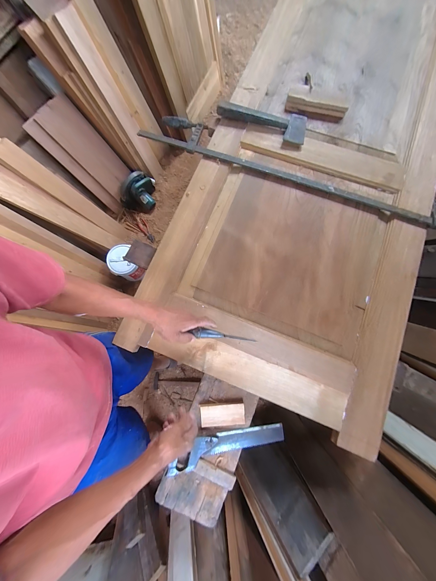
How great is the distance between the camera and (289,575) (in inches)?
23.05

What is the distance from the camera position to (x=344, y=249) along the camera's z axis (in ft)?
2.19

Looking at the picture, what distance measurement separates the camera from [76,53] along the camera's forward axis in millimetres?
953

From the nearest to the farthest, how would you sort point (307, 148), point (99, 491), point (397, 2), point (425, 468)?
point (99, 491), point (425, 468), point (307, 148), point (397, 2)

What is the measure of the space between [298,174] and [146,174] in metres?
1.14

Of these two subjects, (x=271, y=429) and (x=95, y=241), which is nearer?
(x=271, y=429)

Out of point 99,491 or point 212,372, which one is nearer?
point 99,491

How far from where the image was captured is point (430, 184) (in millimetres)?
713

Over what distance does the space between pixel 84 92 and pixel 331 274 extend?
4.944 feet

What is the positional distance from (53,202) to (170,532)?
5.141 ft

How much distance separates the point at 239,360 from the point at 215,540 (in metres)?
0.73

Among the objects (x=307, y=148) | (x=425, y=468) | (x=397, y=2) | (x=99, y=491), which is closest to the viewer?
(x=99, y=491)

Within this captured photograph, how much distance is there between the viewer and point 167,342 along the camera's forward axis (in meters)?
0.63

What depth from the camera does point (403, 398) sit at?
0.68m

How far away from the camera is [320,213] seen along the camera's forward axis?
2.299 ft

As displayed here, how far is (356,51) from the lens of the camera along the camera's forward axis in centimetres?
89.9

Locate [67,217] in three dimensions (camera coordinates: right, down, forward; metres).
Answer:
(-0.779, -0.378, 1.076)

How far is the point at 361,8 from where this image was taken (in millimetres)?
972

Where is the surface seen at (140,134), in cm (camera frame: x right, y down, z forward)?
(-28.8, -58.2, 77.1)

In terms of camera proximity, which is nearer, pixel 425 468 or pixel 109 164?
pixel 425 468

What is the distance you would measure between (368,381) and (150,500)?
1.11 meters

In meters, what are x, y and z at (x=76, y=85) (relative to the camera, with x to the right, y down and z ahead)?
(-0.717, -1.038, 1.050)

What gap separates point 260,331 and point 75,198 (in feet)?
3.87
